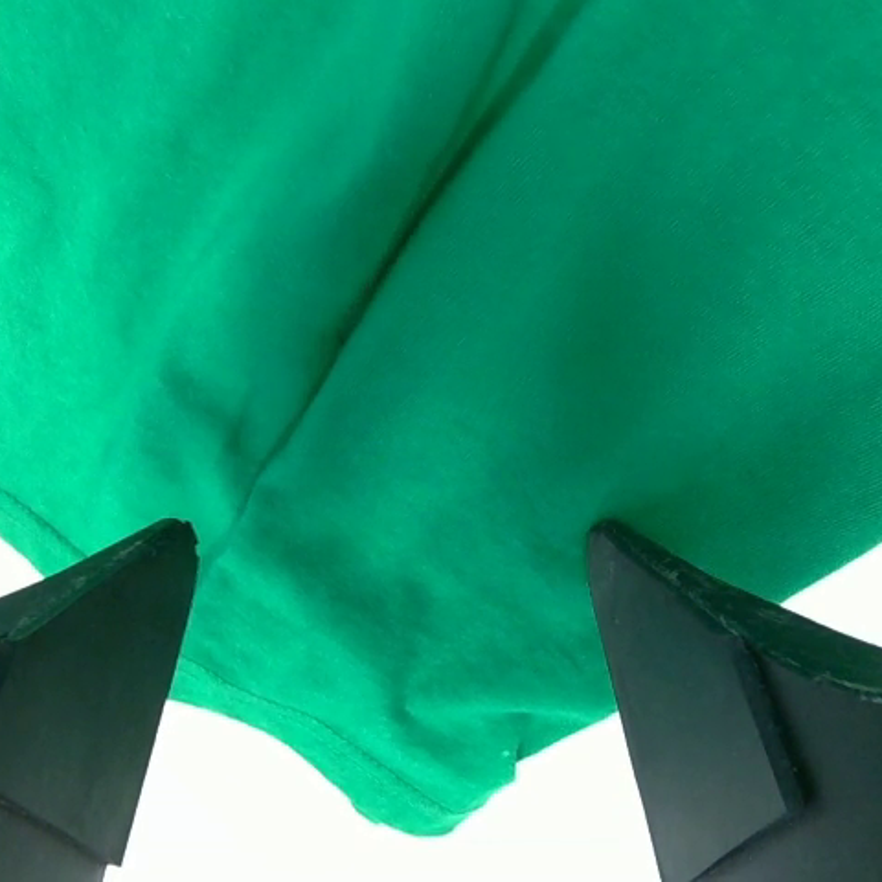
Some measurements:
the green cloth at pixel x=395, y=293 distance along gripper axis (centimetres) = 1.8
fingertip-to-green cloth lateral offset (centimetres; positive means right) = +0.2
